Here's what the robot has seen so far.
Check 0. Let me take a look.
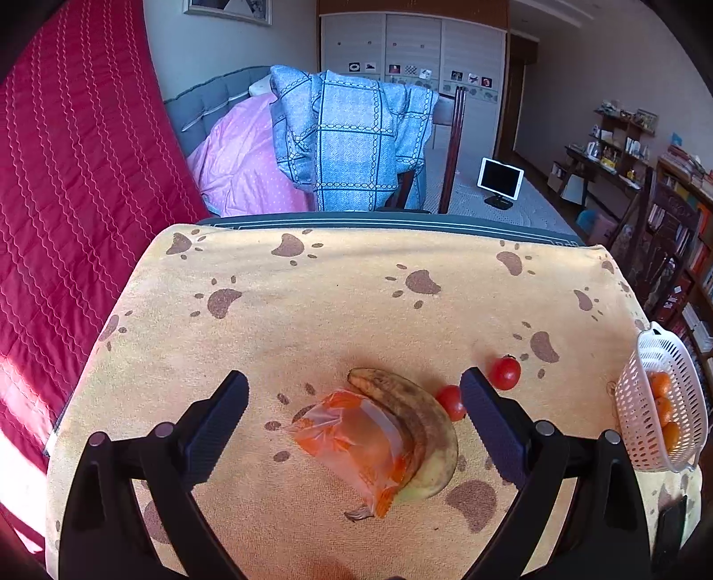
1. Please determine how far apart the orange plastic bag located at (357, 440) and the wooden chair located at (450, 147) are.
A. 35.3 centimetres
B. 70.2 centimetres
B. 70.2 centimetres
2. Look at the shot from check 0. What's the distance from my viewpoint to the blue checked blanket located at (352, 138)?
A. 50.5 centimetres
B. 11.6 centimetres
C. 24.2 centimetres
A. 50.5 centimetres
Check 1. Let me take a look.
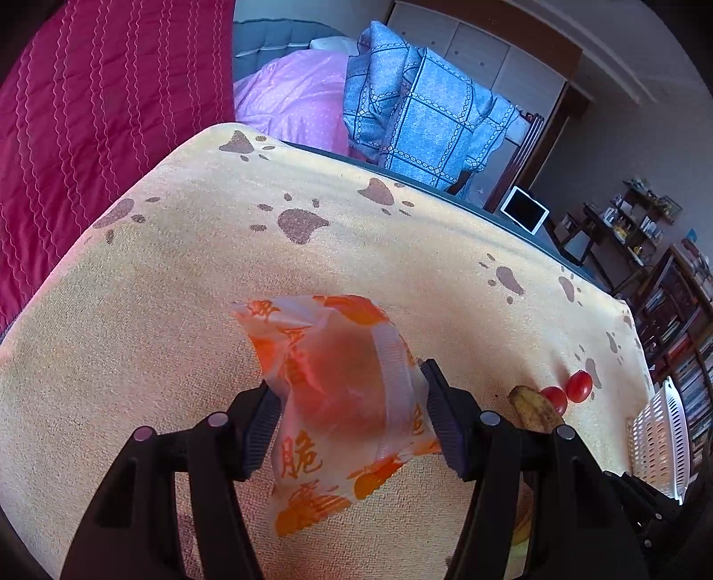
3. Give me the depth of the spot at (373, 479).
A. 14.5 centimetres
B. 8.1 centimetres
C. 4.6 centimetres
B. 8.1 centimetres
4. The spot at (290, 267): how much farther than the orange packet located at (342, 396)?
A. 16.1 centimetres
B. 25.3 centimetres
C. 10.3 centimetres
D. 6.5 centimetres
C. 10.3 centimetres
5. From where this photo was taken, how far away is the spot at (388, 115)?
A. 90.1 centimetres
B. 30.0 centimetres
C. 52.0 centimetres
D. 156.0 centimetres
C. 52.0 centimetres
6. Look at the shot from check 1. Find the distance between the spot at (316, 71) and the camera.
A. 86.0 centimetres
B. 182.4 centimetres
A. 86.0 centimetres
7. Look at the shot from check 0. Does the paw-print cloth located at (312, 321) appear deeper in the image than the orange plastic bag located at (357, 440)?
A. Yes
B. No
A. Yes
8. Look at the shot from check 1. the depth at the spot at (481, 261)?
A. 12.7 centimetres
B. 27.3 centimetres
B. 27.3 centimetres
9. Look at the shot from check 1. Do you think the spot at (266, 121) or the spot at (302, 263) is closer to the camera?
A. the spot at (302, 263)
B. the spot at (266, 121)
A. the spot at (302, 263)
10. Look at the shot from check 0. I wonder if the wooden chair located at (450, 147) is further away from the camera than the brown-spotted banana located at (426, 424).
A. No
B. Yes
B. Yes
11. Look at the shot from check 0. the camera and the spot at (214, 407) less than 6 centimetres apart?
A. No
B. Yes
A. No
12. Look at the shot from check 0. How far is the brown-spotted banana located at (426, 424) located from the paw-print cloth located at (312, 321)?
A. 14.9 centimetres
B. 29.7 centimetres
A. 14.9 centimetres
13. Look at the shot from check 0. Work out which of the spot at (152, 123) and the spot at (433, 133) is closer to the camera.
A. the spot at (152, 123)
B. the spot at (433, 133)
A. the spot at (152, 123)
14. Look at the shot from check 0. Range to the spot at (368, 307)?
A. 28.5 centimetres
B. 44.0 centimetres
A. 28.5 centimetres
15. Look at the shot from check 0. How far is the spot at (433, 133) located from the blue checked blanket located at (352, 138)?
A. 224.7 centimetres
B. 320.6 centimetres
B. 320.6 centimetres
